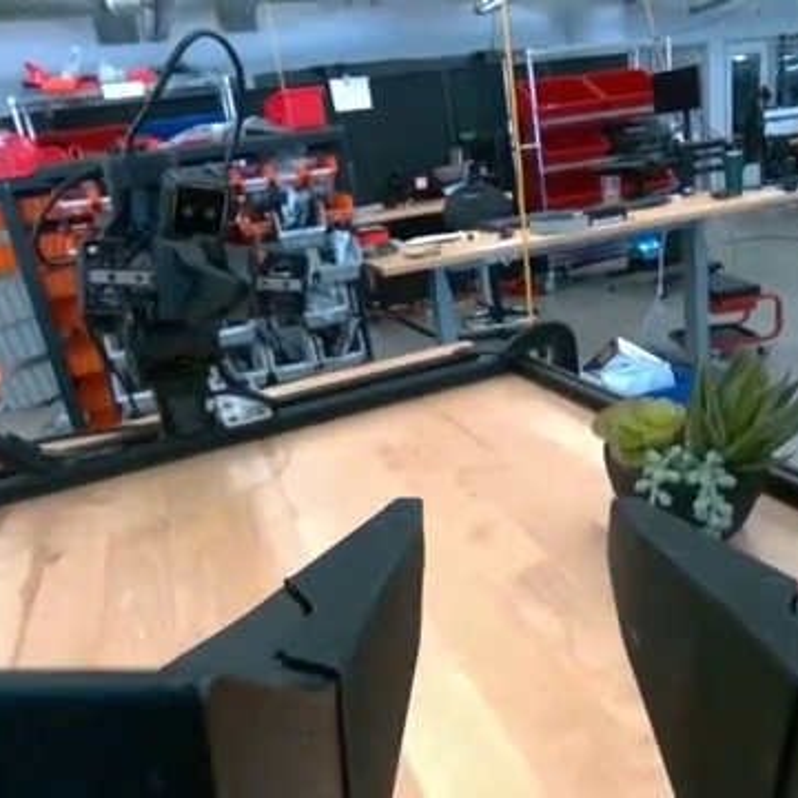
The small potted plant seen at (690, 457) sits 33.0 centimeters from the gripper's fingertips.
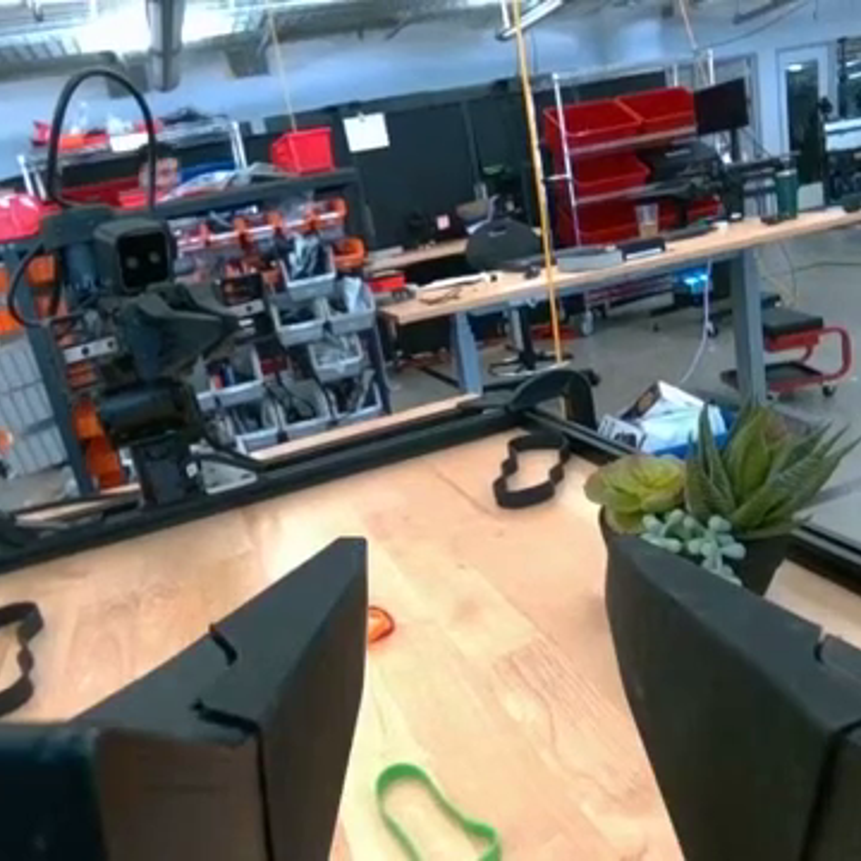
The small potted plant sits 30.9 centimeters from the gripper's fingertips.
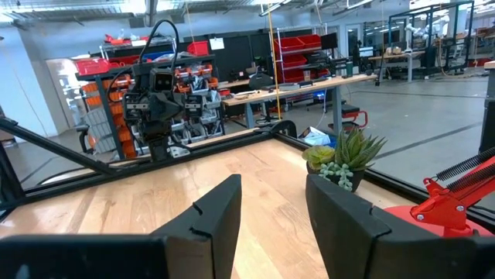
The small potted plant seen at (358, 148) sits 33.9 centimeters from the gripper's fingertips.
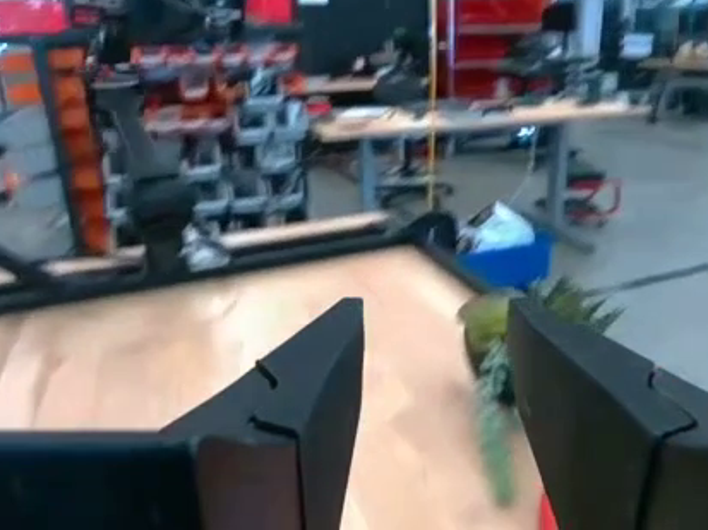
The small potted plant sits 37.8 centimeters from the gripper's fingertips.
